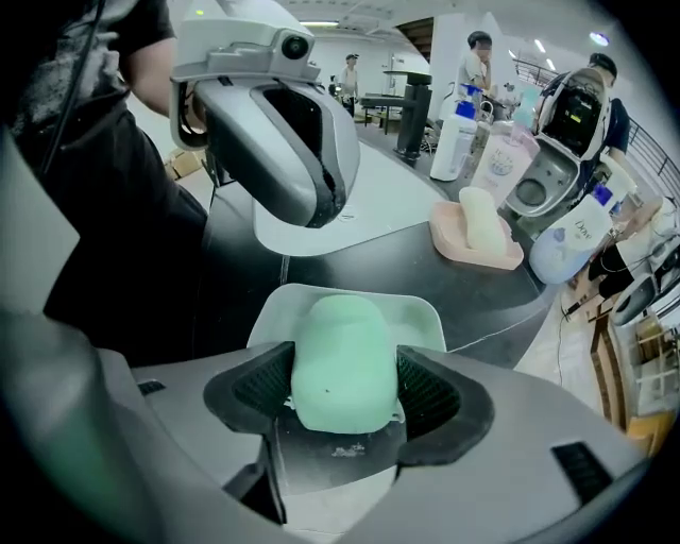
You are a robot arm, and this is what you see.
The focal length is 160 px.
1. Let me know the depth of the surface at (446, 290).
14.0 cm
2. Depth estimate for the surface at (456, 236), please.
16.4 cm
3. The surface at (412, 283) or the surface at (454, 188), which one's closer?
The surface at (412, 283)
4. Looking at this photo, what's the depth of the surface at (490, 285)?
13.9 cm
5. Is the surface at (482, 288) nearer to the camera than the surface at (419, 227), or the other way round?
The surface at (482, 288)
